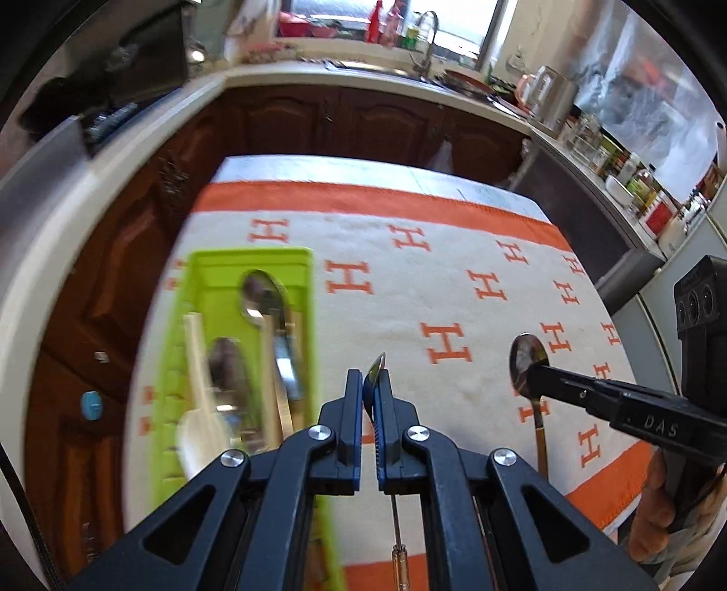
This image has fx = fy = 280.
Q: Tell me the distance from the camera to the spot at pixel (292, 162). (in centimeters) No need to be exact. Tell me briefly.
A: That's 43 cm.
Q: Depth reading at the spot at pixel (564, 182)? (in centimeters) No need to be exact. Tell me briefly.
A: Maybe 69 cm.
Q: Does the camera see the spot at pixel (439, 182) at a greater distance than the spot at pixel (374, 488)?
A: Yes.
